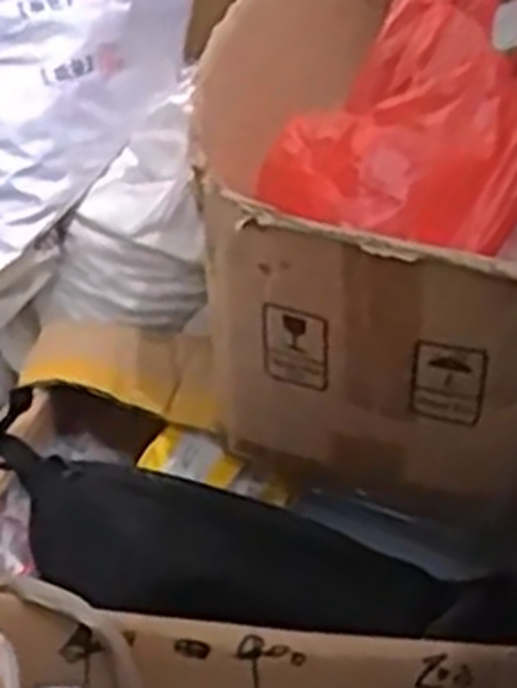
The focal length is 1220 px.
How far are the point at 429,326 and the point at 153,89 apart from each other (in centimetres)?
44.5

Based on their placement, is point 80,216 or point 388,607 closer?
point 388,607

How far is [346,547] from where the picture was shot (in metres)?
0.78

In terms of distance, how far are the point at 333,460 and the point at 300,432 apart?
0.03m

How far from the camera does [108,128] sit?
3.237 feet

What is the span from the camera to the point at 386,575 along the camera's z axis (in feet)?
2.55

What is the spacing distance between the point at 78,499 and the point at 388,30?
0.38 m

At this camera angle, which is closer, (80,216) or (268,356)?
(268,356)

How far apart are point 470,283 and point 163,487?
9.98 inches

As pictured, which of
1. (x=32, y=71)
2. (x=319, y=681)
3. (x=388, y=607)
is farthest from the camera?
(x=32, y=71)

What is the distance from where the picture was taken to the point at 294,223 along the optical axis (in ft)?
2.18

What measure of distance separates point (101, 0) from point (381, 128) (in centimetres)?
32.9

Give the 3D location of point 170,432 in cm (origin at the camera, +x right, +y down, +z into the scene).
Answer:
(-6.4, 6.5, 88.3)

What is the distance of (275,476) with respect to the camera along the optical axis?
0.88m

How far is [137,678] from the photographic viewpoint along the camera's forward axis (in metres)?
0.71

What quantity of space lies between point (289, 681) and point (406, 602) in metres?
0.11

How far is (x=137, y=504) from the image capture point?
77.6 cm

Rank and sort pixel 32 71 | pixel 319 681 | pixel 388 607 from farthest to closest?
1. pixel 32 71
2. pixel 388 607
3. pixel 319 681

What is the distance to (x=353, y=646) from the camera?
69.8 centimetres

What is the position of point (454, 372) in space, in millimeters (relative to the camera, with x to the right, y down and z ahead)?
(110, 16, 699)

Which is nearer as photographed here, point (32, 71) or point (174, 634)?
point (174, 634)

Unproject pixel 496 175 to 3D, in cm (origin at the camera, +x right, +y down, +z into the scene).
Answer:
(14.7, -10.4, 77.0)

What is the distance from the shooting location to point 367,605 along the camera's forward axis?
0.77 meters
